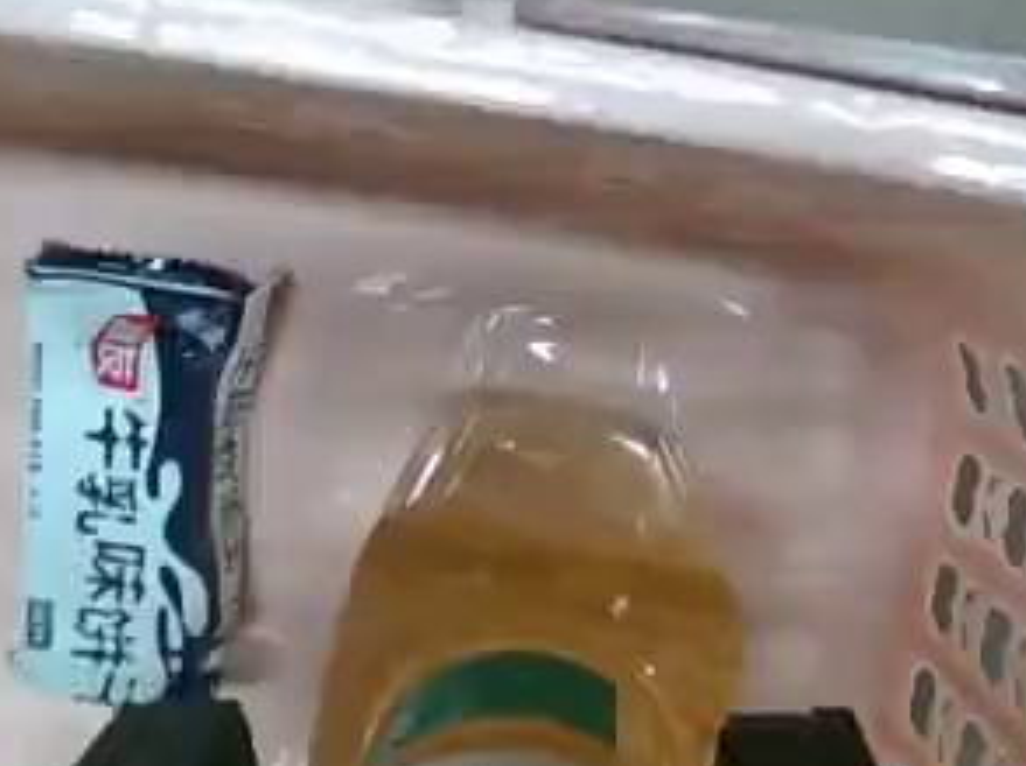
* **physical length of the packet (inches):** 4
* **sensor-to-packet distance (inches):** 10
